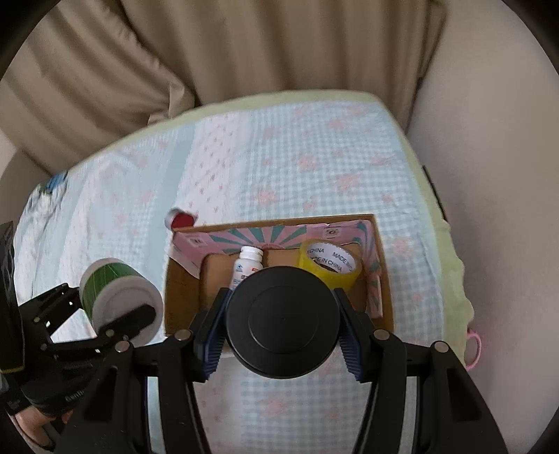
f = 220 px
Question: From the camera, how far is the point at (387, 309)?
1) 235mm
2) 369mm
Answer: 1

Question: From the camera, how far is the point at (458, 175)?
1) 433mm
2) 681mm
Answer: 1

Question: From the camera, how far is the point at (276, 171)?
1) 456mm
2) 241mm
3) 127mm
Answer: 1

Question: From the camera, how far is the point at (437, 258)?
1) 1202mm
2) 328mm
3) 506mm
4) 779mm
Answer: 2

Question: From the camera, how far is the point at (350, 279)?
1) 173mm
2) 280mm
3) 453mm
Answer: 2

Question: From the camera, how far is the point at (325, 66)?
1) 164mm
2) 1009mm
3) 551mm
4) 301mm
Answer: 3

